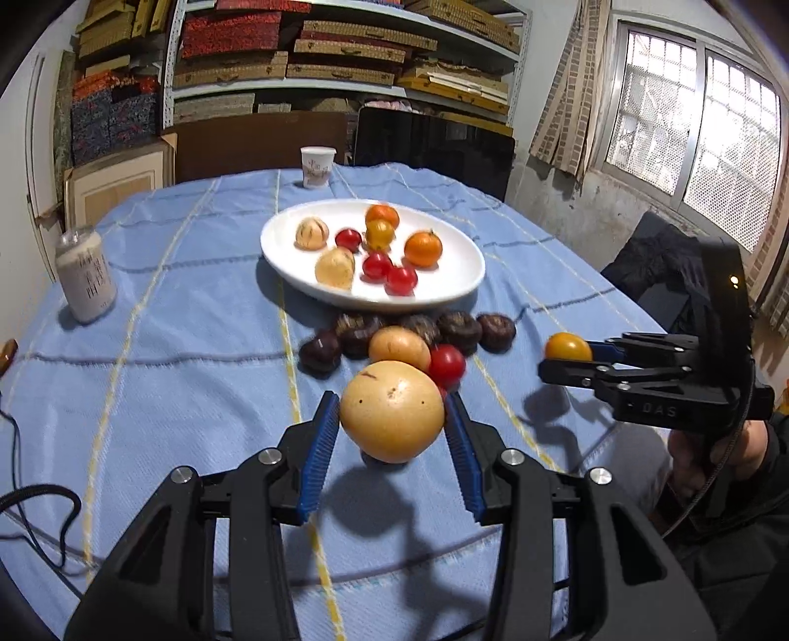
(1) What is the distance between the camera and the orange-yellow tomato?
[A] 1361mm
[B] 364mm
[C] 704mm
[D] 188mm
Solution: D
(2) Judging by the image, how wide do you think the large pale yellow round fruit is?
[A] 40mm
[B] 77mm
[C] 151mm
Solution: A
